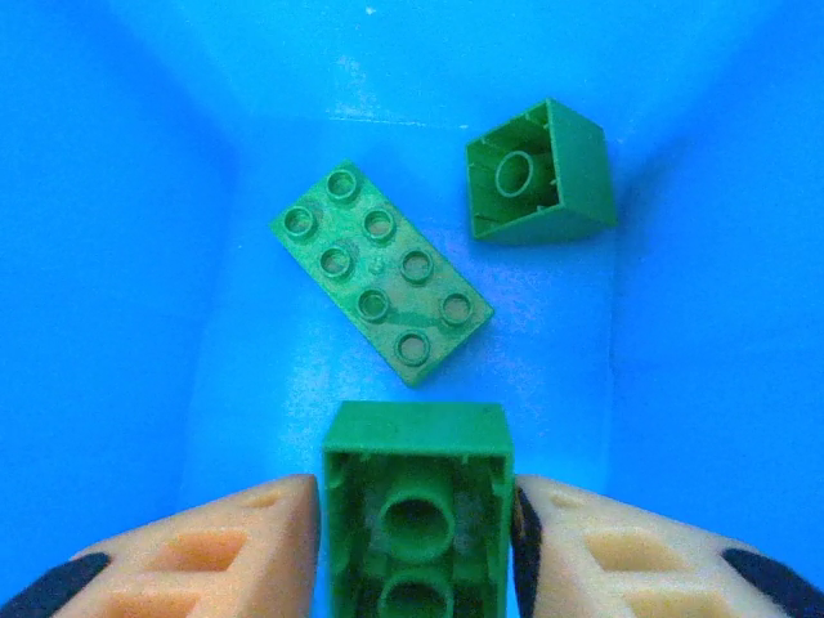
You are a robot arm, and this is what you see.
Prompt: If the gripper always grabs whichever remaining object is closest to the camera, would it grab the green lego at (416, 473) later than the green brick at (399, 290)?
[1] no [2] yes
Response: [1] no

Prompt: If you rotated this photo by 180 degrees, would the green brick at (399, 290) be the higher of the two, compared with the green lego at (416, 473)?
[1] no [2] yes
Response: [1] no

